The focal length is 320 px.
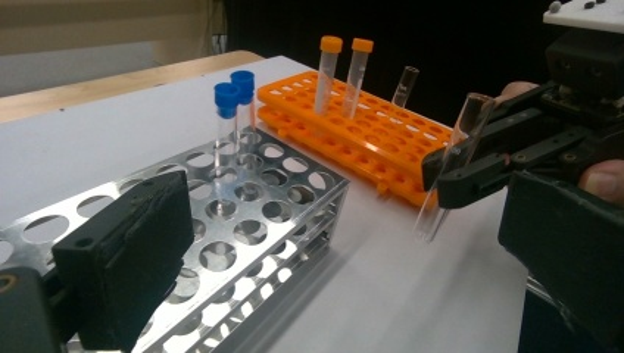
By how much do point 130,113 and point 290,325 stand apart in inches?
12.53

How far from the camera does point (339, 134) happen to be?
339 mm

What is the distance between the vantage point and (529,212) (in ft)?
0.269

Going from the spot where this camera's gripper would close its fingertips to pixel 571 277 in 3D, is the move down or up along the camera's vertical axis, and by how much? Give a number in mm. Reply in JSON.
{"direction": "down", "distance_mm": 21}

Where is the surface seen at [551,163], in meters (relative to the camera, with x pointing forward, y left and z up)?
(0.172, -0.130, 0.007)

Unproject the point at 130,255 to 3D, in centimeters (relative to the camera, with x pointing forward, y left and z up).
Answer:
(6.4, 3.7, -1.6)

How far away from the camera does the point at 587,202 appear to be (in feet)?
0.224

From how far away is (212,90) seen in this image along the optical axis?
0.473 meters

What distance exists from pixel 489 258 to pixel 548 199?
0.258 m

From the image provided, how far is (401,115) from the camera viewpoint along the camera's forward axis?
16.08 inches

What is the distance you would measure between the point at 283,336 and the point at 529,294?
217 millimetres

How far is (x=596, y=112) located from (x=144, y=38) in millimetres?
1839

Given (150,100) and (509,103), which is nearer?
(509,103)

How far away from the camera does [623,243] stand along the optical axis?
6.1 centimetres

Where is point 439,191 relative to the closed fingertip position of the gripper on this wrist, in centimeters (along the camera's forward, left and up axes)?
(7.1, -6.3, -0.7)

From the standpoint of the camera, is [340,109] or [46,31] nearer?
[340,109]

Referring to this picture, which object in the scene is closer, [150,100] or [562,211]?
[562,211]

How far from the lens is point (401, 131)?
36.7cm

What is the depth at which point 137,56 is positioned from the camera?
6.598 ft

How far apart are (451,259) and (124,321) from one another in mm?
284

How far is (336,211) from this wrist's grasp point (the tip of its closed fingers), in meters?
0.136

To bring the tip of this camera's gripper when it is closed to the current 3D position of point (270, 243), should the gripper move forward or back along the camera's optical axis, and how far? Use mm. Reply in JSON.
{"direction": "forward", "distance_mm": 66}

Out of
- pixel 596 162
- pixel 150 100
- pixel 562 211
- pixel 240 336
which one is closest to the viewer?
pixel 562 211

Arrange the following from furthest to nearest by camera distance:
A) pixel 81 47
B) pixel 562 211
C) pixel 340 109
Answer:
1. pixel 81 47
2. pixel 340 109
3. pixel 562 211

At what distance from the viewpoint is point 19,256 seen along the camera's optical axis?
14.4 centimetres

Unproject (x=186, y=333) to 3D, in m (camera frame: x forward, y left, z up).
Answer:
(0.156, 0.062, -0.077)

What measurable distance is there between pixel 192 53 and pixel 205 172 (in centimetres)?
184.1
